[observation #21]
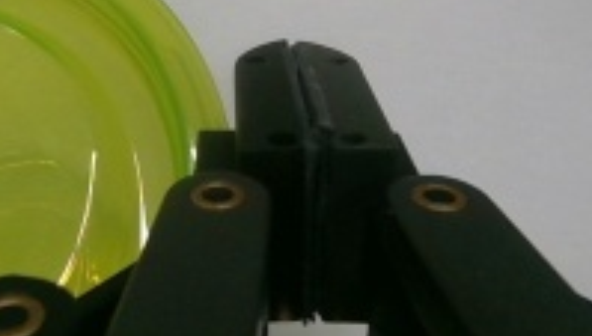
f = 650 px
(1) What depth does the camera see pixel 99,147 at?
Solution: ~15.5cm.
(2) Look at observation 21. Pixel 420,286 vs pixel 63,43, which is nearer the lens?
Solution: Pixel 420,286.
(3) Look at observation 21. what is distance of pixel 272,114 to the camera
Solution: ~9.2cm.
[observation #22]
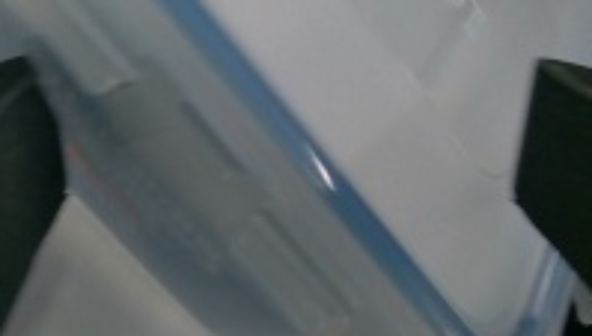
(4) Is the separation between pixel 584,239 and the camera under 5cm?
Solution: No.
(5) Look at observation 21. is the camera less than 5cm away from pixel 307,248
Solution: No.
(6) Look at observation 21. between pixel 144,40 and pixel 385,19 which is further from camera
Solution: Pixel 385,19.
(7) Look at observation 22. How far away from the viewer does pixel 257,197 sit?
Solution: ~8.8cm.
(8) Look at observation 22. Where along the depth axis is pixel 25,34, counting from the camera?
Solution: ~8.8cm.
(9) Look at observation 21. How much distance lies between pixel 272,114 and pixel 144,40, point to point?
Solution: ~8.4cm.
